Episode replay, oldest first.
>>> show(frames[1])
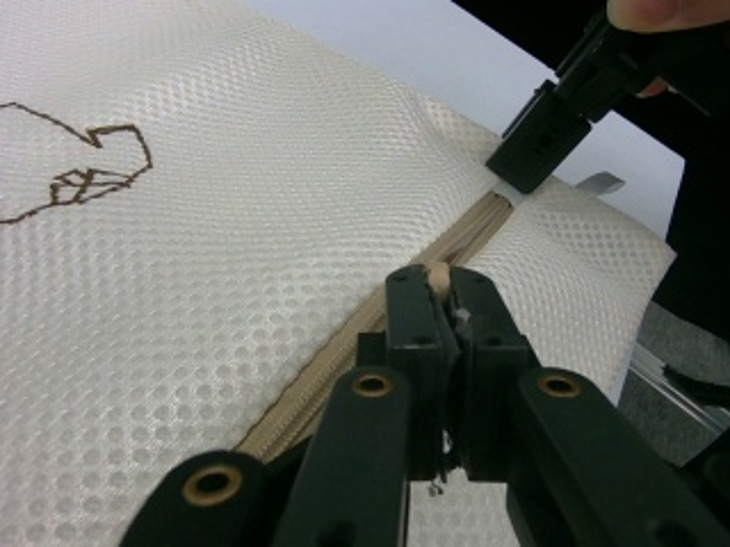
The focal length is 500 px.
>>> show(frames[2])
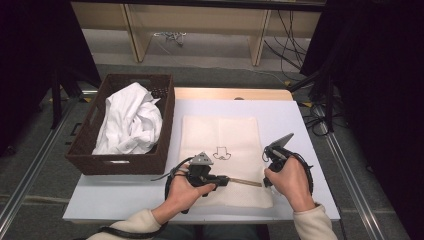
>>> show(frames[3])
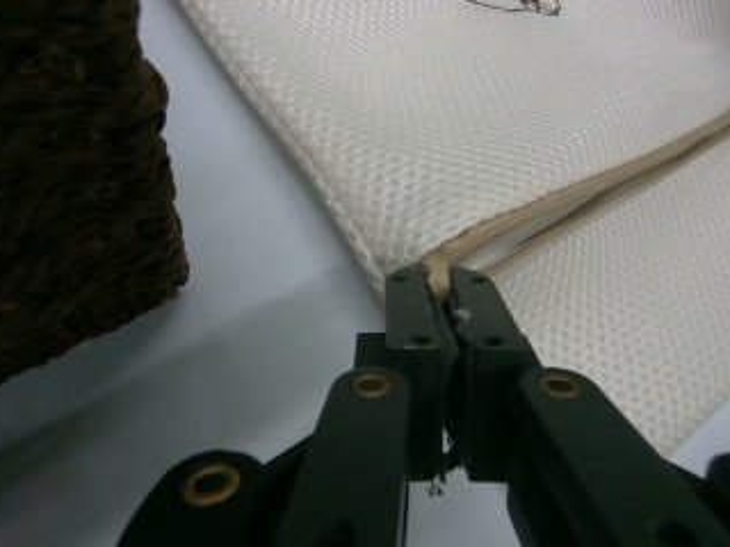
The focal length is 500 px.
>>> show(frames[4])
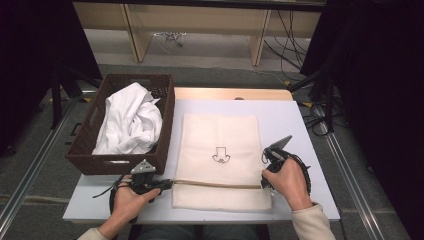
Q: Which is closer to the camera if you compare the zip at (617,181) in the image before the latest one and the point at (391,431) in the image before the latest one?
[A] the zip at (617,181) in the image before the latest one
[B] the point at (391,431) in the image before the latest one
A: [B]
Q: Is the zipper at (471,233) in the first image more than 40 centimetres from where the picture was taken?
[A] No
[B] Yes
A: [A]
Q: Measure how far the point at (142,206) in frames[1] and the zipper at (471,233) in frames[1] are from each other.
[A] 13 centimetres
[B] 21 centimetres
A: [A]
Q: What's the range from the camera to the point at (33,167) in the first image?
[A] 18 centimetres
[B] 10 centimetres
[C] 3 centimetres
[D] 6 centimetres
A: [A]
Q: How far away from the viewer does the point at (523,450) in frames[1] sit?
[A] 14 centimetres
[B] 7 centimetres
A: [B]
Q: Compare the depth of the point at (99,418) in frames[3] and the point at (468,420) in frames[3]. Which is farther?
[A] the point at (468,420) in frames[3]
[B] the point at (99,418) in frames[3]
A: [B]
